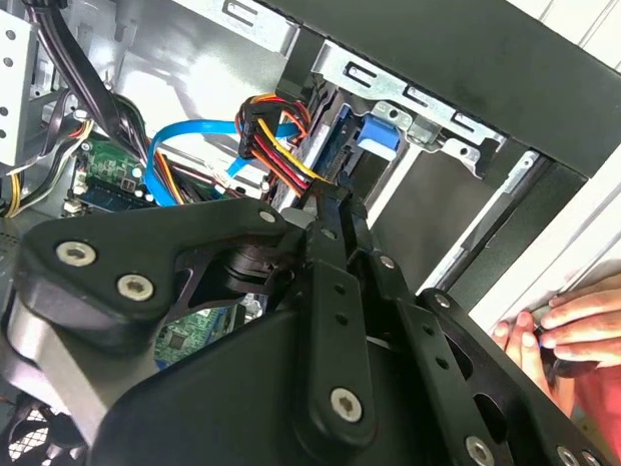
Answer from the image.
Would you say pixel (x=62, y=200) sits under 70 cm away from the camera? Yes.
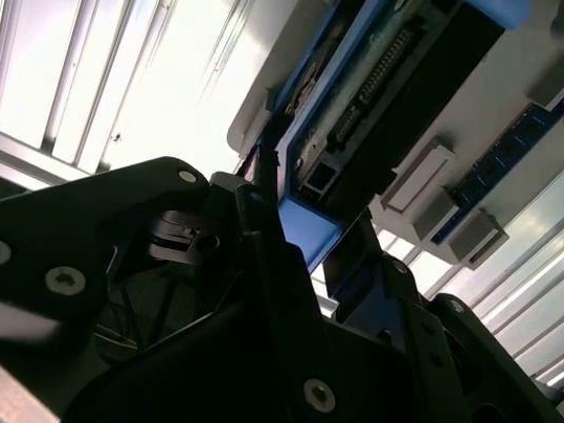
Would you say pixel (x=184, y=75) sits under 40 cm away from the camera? Yes.
